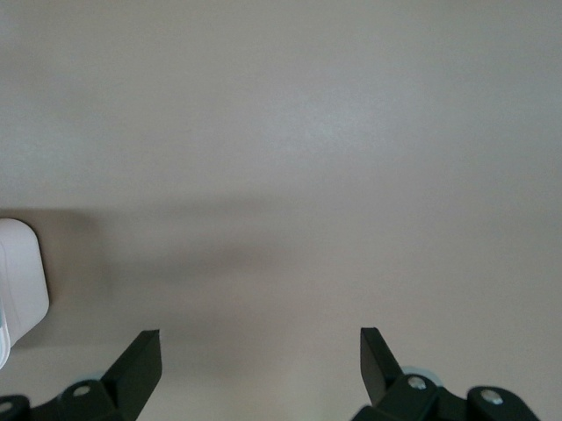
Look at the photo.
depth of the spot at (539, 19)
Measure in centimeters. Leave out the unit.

55.0

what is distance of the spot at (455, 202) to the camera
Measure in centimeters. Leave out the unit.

59.6

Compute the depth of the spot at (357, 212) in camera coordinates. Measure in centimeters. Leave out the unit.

59.6

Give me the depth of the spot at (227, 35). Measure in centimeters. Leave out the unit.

54.8

